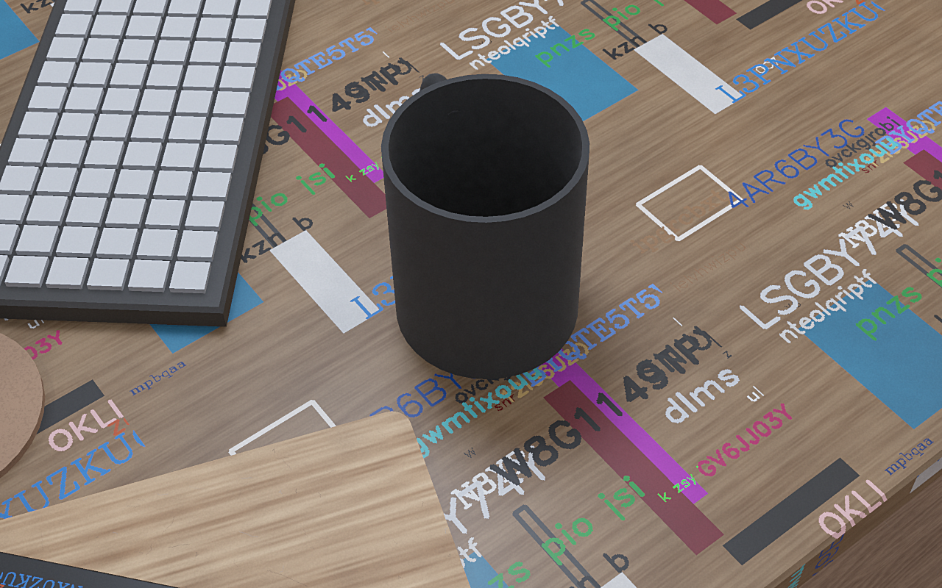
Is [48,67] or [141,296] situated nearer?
[141,296]

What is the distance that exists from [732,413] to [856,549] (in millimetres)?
1047

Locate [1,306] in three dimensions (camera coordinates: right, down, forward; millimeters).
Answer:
(-214, 6, 634)

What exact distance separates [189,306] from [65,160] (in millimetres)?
115

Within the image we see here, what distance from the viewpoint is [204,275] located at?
63.6cm

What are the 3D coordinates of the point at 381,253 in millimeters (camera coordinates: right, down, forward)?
(-43, -19, 665)

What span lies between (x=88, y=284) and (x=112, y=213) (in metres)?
0.044

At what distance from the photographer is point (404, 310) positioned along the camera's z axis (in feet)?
2.012

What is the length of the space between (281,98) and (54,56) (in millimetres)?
121

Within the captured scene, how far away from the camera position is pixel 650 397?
611 mm

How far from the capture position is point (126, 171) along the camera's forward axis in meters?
0.678

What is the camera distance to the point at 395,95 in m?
0.734

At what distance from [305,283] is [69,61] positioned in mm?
194

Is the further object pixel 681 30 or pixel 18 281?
pixel 681 30

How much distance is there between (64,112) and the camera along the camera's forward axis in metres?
0.709

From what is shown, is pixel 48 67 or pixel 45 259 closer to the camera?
pixel 45 259

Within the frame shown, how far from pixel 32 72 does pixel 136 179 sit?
0.105 m

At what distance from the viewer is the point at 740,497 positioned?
1.899ft

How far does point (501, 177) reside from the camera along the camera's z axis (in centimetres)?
63.4

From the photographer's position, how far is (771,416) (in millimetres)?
604

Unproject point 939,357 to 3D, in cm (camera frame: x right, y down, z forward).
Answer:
(20.9, 2.8, 62.2)
